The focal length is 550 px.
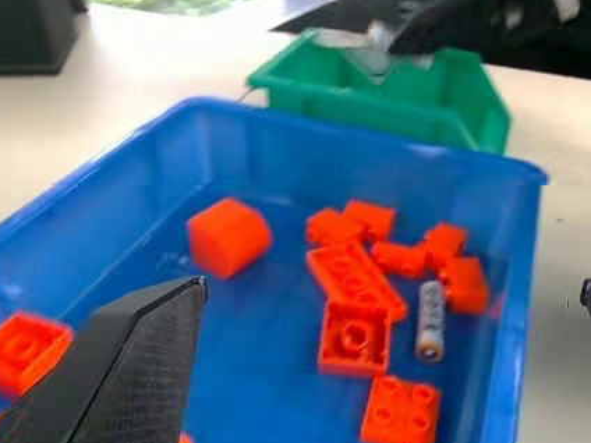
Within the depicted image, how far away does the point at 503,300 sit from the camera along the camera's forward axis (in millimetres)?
213

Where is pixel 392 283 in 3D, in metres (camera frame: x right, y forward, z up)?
(0.053, 0.295, -0.034)

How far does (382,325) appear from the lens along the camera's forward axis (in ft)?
0.84

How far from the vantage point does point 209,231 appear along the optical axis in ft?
0.95

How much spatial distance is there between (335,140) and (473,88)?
0.14 meters

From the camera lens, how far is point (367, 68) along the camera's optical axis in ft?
1.40

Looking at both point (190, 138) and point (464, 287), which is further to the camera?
point (190, 138)

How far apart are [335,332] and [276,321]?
3.3 centimetres

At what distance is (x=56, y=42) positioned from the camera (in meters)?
0.56

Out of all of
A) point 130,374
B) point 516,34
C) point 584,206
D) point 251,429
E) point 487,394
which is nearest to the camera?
point 130,374

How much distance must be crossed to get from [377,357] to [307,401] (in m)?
0.04

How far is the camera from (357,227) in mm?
316

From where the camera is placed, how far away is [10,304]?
248 mm

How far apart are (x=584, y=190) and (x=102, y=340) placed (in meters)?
0.42

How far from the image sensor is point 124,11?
721 mm

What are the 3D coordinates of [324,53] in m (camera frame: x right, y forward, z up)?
(0.023, 0.431, 0.128)

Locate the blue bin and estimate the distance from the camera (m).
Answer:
(515, 335), 0.196 m

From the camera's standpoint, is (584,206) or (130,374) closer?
(130,374)
